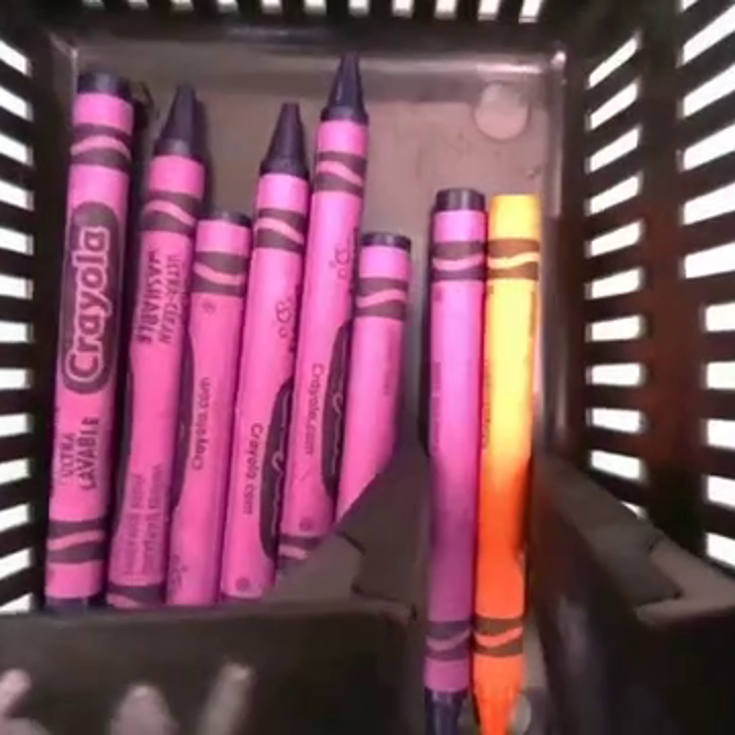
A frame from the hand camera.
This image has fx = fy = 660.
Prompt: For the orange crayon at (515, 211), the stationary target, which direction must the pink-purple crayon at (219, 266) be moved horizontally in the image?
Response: right

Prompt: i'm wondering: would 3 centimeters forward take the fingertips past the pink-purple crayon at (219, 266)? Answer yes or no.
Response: Yes

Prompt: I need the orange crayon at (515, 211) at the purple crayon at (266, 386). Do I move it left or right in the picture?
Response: left

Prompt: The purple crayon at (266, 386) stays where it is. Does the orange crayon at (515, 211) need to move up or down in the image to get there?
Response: down

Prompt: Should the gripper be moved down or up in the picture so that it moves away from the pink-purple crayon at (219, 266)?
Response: down

